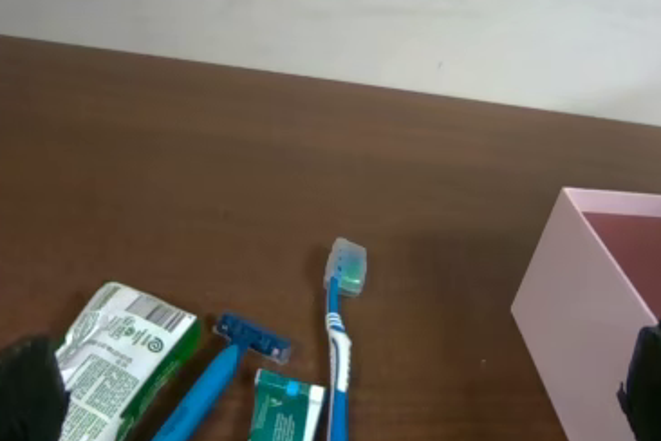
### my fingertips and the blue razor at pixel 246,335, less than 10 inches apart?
Yes.

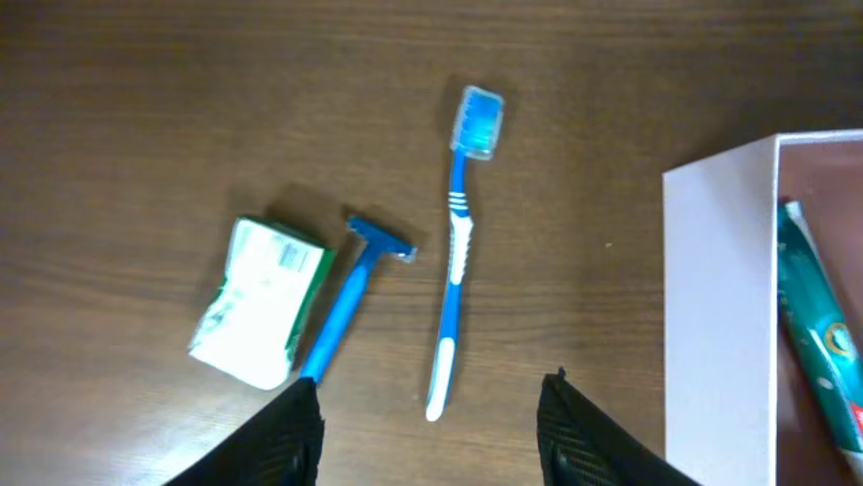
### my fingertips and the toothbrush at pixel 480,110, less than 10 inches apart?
Yes.

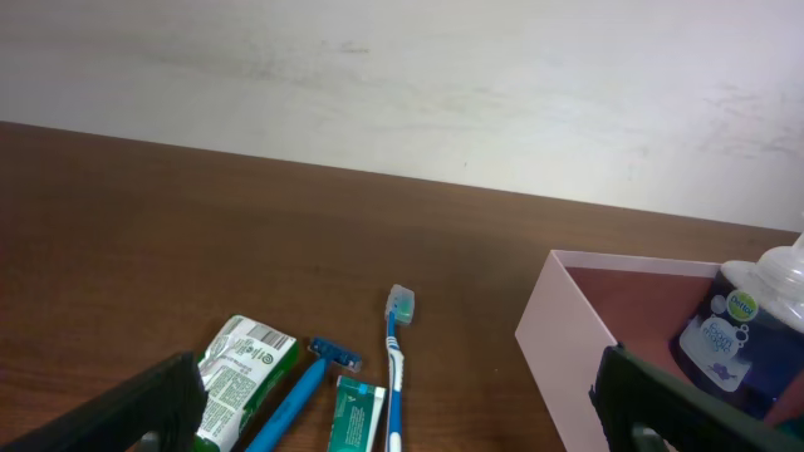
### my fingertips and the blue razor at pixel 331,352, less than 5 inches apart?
No.

